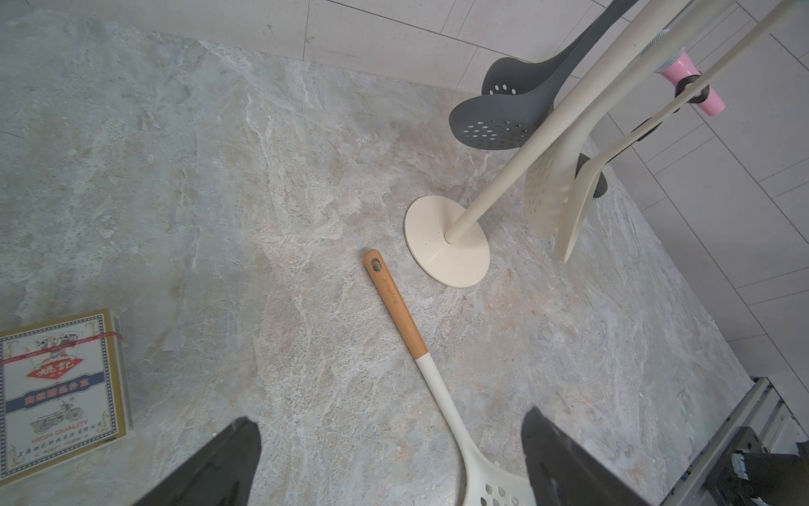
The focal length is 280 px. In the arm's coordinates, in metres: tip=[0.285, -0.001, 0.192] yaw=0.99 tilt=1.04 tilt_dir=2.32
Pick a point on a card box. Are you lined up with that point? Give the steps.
Card box: pixel (61, 385)
Where the gripper would land, going straight down: (313, 435)
Offset right in the image ≈ -0.169 m
Offset up in the image ≈ 0.026 m
Image right, in the arm's axes = (cos(yaw), sin(yaw)) = (cos(0.99), sin(0.99)) = (0.549, 0.836)
Image up, in the arm's axes = (-sin(yaw), cos(yaw)) = (-0.836, 0.549)
Move = offset right * image right + offset up * image up = -0.169 * (0.549, 0.836) + 0.026 * (-0.836, 0.549) = (-0.115, -0.127) m
New position = tip + move = (0.285, -0.001) + (-0.115, -0.127) = (0.170, -0.128) m
Distance to move = sqrt((-0.115)^2 + (-0.127)^2) = 0.171 m
Lined up (within 0.02 m)? 0.171 >= 0.02, so no
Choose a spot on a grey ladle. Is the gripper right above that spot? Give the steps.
Grey ladle: pixel (504, 114)
Where the gripper would land, going straight down: (313, 435)
Offset right in the image ≈ 0.117 m
Offset up in the image ≈ 0.242 m
Image right, in the arm's axes = (cos(yaw), sin(yaw)) = (cos(0.99), sin(0.99)) = (0.549, 0.836)
Image up, in the arm's axes = (-sin(yaw), cos(yaw)) = (-0.836, 0.549)
Move = offset right * image right + offset up * image up = 0.117 * (0.549, 0.836) + 0.242 * (-0.836, 0.549) = (-0.138, 0.231) m
New position = tip + move = (0.285, -0.001) + (-0.138, 0.231) = (0.147, 0.230) m
Distance to move = sqrt((-0.138)^2 + 0.231^2) = 0.269 m
Lined up (within 0.02 m)? 0.269 >= 0.02, so no
